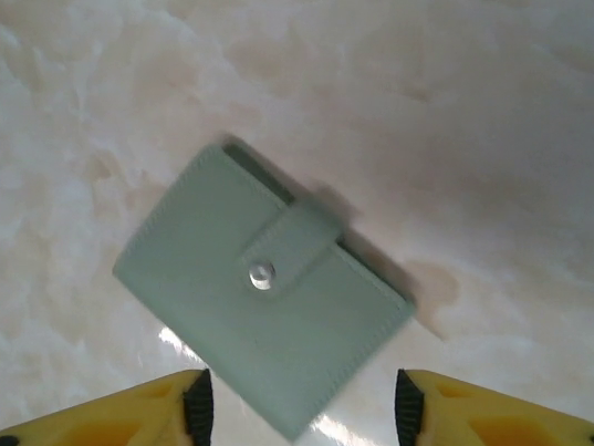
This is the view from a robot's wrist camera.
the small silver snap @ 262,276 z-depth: 0.183 m
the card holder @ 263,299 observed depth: 0.187 m
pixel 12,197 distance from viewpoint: 0.216 m
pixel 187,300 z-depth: 0.196 m
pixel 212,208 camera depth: 0.189 m
